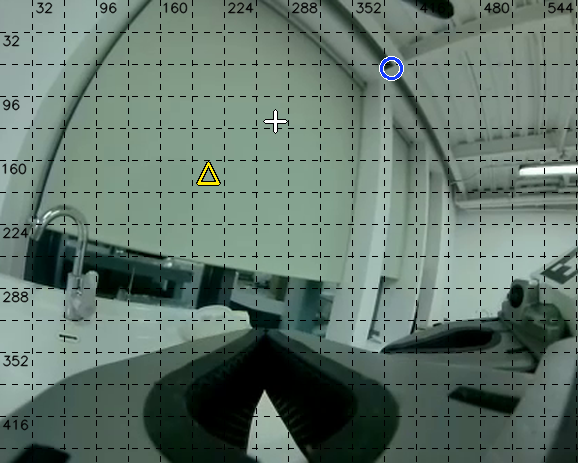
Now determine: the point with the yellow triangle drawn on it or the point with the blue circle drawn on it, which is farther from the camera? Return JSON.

{"estimate": "point with the blue circle drawn on it"}

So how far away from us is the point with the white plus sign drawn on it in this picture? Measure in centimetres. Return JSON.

{"estimate_cm": 96.9}

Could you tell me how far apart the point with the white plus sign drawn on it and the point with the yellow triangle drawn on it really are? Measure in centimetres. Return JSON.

{"estimate_cm": 45.6}

